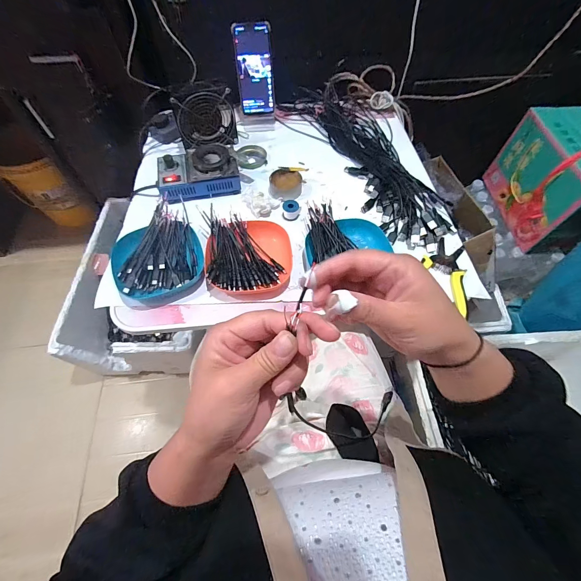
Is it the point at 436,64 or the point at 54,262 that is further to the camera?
the point at 54,262

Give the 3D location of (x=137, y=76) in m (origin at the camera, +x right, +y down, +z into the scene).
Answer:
(-0.331, -0.464, 0.651)

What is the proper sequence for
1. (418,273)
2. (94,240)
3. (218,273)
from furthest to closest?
(94,240)
(218,273)
(418,273)

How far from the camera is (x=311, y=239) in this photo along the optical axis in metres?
0.504

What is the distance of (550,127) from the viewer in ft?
2.587

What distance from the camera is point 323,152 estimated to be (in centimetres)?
65.9

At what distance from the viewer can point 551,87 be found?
79.5 cm

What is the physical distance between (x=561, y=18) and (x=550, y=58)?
0.145 meters

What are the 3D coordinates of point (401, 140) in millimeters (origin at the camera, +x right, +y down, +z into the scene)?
(252, -339, 681)

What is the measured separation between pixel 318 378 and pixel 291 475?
19.5cm

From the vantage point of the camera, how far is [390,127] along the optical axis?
69.1cm

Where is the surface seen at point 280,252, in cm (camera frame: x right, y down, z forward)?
(-1.6, -6.3, 49.7)

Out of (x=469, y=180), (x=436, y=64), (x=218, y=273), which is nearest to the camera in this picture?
(x=218, y=273)

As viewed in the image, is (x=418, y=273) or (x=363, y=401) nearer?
(x=418, y=273)

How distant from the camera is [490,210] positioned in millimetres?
962

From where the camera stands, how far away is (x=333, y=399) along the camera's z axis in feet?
1.582

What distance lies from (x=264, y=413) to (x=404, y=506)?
136mm

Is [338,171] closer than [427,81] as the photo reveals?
Yes

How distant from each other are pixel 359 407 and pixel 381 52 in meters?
0.761

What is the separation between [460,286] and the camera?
0.472 metres

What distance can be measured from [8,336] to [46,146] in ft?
2.495

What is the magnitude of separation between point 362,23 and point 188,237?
24.18 inches

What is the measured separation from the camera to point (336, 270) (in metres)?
0.231
